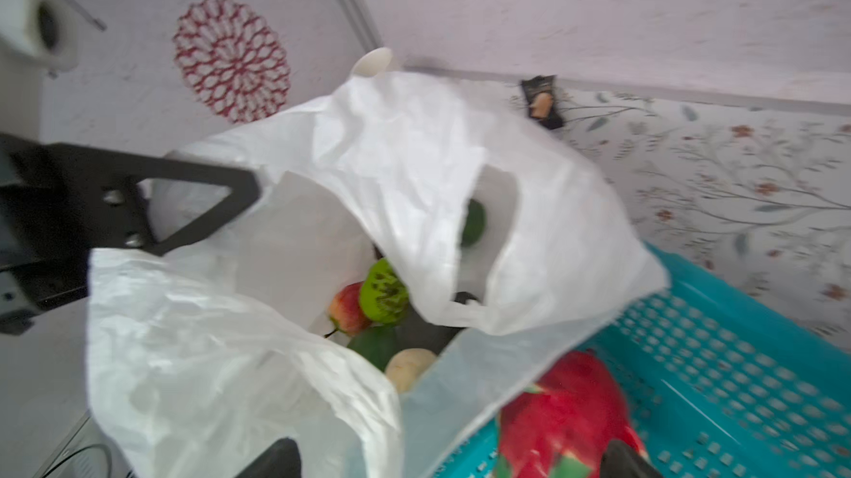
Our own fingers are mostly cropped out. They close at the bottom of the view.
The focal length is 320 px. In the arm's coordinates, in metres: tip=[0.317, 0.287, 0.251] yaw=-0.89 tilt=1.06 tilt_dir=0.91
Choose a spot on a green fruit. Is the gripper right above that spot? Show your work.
Green fruit: pixel (382, 299)
Where the gripper would land: (529, 472)
Offset right in the image ≈ -0.139 m
Offset up in the image ≈ 0.154 m
Image right, in the arm's axes = (cos(yaw), sin(yaw)) = (cos(-0.89), sin(-0.89)) = (0.629, -0.777)
Image up, in the arm's axes = (-sin(yaw), cos(yaw)) = (0.777, 0.629)
Move = offset right × image right + offset up × image up = -0.139 × (0.629, -0.777) + 0.154 × (0.777, 0.629) = (0.032, 0.205) m
Target = tip + move = (0.317, 0.287) + (0.032, 0.205) = (0.349, 0.492) m
Length of the move = √(0.032² + 0.205²) = 0.207 m
Lined up (within 0.02 m)? 0.207 ≥ 0.02, so no
